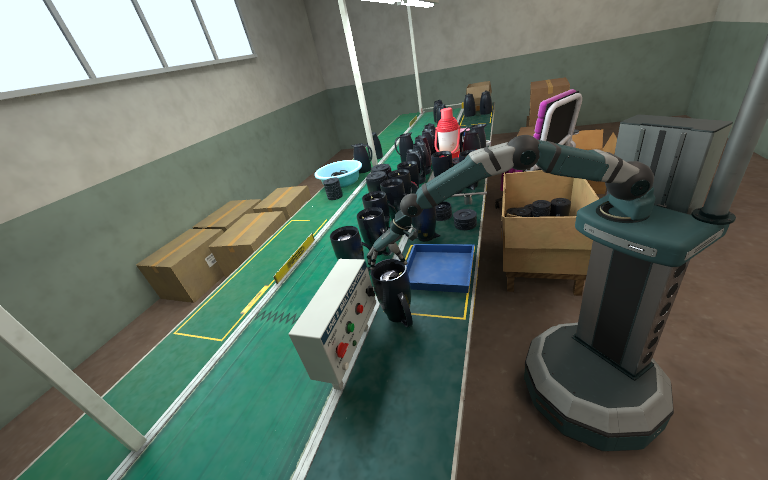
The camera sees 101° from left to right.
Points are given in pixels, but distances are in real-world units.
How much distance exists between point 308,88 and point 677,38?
511.4 centimetres

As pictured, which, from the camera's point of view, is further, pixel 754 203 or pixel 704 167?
pixel 754 203

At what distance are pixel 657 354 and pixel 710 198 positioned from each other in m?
1.185

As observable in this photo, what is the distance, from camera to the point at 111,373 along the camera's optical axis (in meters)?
2.288

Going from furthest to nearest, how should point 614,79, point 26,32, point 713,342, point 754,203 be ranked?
point 614,79 → point 754,203 → point 26,32 → point 713,342

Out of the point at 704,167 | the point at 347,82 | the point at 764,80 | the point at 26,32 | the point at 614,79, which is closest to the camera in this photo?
the point at 764,80

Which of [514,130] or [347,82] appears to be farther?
[347,82]

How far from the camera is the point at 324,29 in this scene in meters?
5.241

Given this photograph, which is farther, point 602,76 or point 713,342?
point 602,76

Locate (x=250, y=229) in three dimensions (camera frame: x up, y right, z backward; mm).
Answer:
(97, -1235, -2963)

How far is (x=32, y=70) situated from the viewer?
7.114 ft

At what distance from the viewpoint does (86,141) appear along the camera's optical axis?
2.462 meters

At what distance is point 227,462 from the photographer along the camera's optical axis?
89.5 cm

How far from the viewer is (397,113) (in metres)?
5.634

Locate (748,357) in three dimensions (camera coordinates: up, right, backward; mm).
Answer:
(-577, 1789, -1573)

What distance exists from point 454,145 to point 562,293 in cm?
127.0

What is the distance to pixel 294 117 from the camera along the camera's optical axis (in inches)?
193.11

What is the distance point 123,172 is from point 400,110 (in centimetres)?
416.7

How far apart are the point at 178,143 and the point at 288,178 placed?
1.728 m

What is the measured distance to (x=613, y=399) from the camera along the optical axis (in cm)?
128.5

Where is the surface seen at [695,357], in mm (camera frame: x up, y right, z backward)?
(-594, 1575, -1620)

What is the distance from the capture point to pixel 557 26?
4.363 metres

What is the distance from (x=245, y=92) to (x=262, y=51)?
73.1cm
